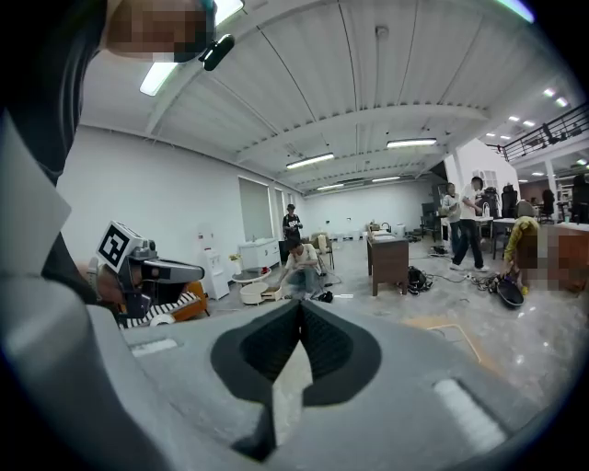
**Question:** The spot at (x=391, y=157) is further than the spot at (x=193, y=130) by how much?
**Answer:** about 1.91m

**Question:** Going by depth from the camera, is the spot at (x=397, y=268) the nearer one relative to the spot at (x=281, y=155)? Answer yes or no.
**Answer:** yes

**Question:** What distance separates the spot at (x=406, y=273) from the camera?
**Answer:** about 1.52m

